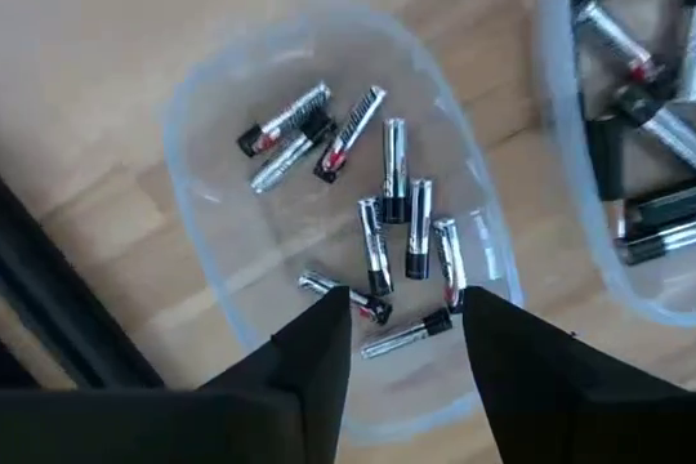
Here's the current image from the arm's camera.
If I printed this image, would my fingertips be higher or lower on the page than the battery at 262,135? Lower
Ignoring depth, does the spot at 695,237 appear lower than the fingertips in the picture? No
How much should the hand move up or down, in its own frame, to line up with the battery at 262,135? Up by 3.5 cm
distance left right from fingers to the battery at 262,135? Left by 5.7 cm
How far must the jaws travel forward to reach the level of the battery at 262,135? About 8.1 cm
